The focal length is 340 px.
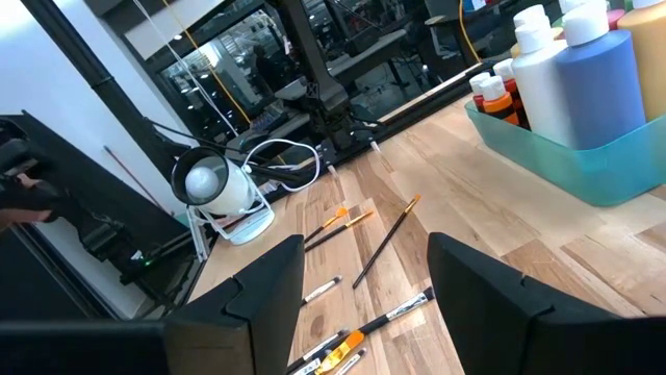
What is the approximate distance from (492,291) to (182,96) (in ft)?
13.36

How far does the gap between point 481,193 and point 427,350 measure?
0.706 ft

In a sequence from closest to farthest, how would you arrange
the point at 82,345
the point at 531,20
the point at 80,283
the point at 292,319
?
the point at 82,345
the point at 292,319
the point at 531,20
the point at 80,283

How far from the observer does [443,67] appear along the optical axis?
136.00 inches

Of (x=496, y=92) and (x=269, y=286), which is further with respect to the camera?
(x=496, y=92)

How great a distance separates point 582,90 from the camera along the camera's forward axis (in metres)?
0.27

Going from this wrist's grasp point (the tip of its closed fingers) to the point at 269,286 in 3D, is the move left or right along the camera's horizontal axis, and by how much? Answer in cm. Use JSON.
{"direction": "left", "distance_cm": 2.5}

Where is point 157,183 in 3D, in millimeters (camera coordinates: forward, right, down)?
(3525, -1920, -37)

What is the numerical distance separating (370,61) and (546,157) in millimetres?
923

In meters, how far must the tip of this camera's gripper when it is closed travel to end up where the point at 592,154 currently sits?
0.26

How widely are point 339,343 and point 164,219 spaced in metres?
3.49

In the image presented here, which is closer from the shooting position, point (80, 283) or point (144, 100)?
point (80, 283)

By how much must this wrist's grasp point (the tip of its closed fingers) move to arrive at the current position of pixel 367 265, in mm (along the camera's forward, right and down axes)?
(296, 23, 75)

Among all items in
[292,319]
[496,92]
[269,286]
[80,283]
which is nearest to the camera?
[269,286]

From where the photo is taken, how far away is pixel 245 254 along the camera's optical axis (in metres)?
0.61

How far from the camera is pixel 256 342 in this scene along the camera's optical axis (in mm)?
62

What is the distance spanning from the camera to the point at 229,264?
0.61 m

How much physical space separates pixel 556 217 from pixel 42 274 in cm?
303.6

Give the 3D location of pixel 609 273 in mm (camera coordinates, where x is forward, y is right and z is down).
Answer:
(250, 201, 64)

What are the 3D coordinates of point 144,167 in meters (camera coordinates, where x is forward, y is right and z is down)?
(3.462, -2.028, -0.208)

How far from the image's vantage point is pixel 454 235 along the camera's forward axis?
0.37 metres

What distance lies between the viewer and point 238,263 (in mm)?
598

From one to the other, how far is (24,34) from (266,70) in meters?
2.10

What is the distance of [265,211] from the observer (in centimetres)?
71.2

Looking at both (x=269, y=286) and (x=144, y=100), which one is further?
(x=144, y=100)

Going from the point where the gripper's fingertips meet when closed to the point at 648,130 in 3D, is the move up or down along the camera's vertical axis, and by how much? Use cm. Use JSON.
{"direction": "up", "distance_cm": 6.3}

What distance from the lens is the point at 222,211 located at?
634mm
